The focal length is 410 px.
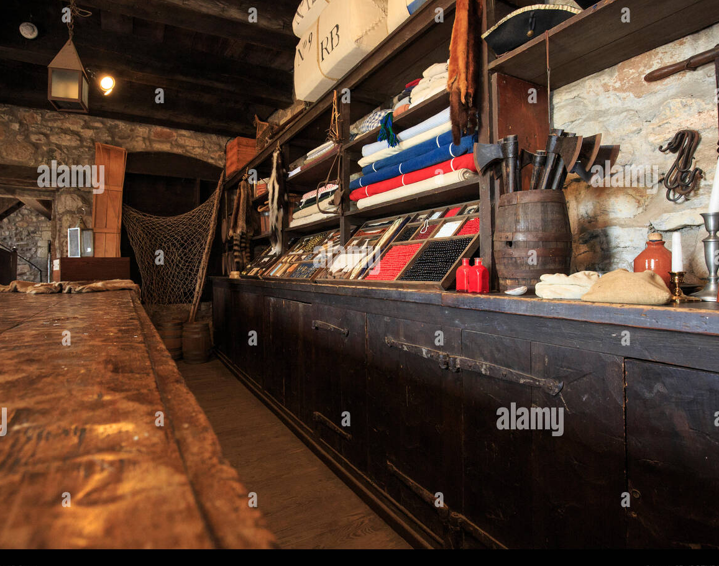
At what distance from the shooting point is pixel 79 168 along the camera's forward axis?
5347 millimetres

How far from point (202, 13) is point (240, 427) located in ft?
12.0

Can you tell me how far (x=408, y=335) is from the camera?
187cm

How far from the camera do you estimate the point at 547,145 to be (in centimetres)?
157

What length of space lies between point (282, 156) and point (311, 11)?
1346 mm

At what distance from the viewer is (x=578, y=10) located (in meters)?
1.54

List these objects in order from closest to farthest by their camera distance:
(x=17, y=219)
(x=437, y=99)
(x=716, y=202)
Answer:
(x=716, y=202)
(x=437, y=99)
(x=17, y=219)

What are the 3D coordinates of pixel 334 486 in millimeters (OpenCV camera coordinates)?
(-151, 1195, 2357)

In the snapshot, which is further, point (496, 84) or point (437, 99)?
point (437, 99)

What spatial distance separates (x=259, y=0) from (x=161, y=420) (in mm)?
4318

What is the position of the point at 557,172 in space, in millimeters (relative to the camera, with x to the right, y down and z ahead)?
(747, -416, 1561)

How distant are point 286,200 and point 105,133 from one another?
3.39m

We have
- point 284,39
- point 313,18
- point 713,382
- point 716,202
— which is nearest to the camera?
point 713,382

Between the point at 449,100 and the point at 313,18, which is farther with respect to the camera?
the point at 313,18

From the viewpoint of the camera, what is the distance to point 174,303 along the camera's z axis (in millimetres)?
5992

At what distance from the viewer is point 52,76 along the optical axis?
3.00 meters

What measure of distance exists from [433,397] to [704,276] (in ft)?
3.39

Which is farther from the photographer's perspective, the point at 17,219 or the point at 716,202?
the point at 17,219

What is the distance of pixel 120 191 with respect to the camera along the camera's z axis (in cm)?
552

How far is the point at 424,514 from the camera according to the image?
180cm

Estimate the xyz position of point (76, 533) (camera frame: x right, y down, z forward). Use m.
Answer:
(-0.19, 0.17, 0.26)

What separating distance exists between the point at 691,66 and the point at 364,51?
1.73 m

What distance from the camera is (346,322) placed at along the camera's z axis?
235cm
